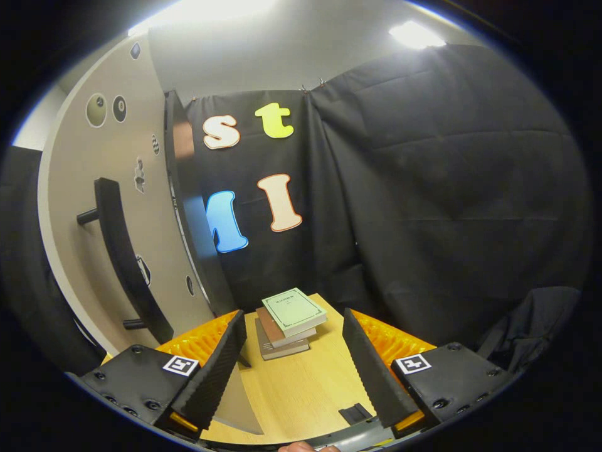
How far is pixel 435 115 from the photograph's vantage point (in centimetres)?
50.1

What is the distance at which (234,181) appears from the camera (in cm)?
90.1

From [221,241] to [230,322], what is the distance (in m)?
0.799

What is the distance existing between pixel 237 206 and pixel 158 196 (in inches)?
24.47

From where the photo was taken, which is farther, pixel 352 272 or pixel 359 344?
pixel 352 272

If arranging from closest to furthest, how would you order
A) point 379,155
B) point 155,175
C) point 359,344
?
point 359,344, point 155,175, point 379,155

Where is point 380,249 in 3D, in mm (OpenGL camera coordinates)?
(352, -115, -828)

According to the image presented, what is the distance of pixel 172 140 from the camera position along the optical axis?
34.1cm

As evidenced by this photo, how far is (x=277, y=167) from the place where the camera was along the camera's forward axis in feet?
3.192

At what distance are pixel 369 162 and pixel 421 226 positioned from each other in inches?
15.00

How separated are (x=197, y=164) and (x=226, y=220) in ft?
1.123

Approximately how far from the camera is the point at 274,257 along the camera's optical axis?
3.168 feet

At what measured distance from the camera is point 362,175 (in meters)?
0.846

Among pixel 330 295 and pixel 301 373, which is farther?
pixel 330 295

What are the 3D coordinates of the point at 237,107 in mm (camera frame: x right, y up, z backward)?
(-341, 749, -896)

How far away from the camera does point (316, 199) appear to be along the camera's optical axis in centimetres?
101.2

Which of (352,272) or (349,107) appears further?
(352,272)

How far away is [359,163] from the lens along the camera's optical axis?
2.784 feet

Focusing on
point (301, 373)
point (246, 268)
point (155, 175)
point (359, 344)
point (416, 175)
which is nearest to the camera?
point (359, 344)

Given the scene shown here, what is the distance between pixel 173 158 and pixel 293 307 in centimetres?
65.6

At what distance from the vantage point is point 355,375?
0.409m

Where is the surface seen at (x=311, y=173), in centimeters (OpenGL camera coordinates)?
(5.8, 30.9, -101.2)

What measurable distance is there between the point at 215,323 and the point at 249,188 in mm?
878
